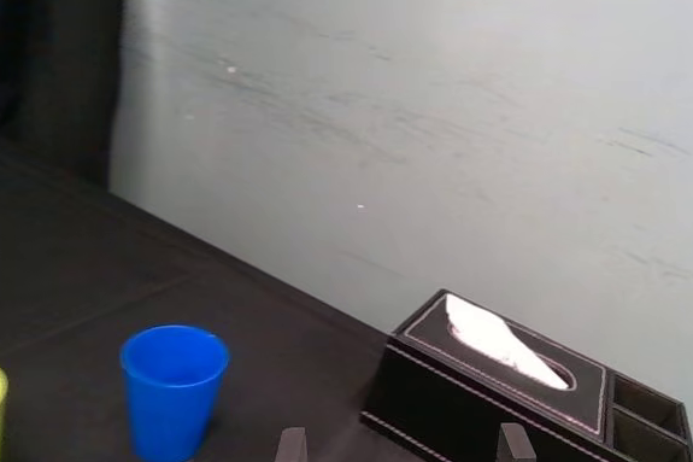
[request] Quick check: width of the blue cup?
[reply] 2 inches
[request] I'd like the distance from the camera to the blue cup.
[reply] 13 inches
[request] What is the length of the blue cup at its widest or tallest, whichever is longer?
[reply] 4 inches
